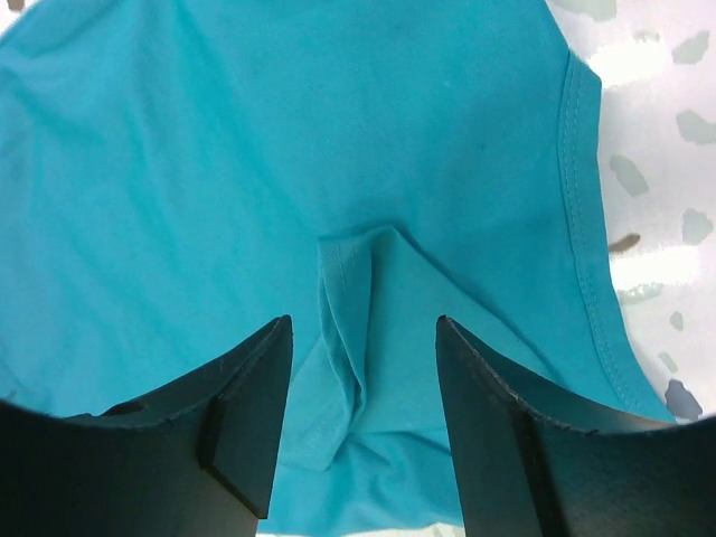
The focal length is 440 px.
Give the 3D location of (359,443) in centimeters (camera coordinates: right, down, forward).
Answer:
(-0.4, 9.4, 24.6)

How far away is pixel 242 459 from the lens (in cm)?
9.0

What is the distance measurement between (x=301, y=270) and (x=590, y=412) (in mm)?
176

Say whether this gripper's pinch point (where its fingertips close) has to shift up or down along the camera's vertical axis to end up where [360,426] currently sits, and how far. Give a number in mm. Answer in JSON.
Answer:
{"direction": "down", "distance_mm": 65}

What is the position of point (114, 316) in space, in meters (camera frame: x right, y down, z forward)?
(-0.164, 0.026, 0.284)

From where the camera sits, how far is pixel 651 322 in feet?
0.62

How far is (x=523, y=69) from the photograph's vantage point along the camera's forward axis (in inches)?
6.68

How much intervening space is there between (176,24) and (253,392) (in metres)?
0.19

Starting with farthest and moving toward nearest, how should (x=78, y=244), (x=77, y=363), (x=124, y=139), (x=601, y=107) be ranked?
(x=77, y=363)
(x=78, y=244)
(x=124, y=139)
(x=601, y=107)

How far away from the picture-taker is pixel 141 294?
271 millimetres

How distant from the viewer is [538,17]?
16.3 cm

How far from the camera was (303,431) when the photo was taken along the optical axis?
24.9 centimetres

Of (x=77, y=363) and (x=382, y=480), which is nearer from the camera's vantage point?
(x=382, y=480)

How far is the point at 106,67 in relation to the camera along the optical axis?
22.2cm

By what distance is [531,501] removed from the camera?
6.4 cm

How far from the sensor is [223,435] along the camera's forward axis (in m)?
0.08

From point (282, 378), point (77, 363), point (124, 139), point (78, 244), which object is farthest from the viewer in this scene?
point (77, 363)

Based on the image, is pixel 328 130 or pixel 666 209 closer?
pixel 666 209

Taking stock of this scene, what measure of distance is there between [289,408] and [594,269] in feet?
0.57

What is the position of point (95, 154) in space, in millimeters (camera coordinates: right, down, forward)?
(-153, -68, 246)

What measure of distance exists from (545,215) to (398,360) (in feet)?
0.32

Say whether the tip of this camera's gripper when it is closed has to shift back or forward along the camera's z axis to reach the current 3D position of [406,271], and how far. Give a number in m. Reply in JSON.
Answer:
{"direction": "forward", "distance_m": 0.058}

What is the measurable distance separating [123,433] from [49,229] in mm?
294

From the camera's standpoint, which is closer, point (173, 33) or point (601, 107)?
point (601, 107)

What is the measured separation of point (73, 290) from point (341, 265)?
20.2cm

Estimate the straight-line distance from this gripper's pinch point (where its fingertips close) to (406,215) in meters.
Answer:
0.07

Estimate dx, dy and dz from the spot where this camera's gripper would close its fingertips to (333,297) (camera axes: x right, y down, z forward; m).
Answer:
(-0.014, -0.008, 0.056)
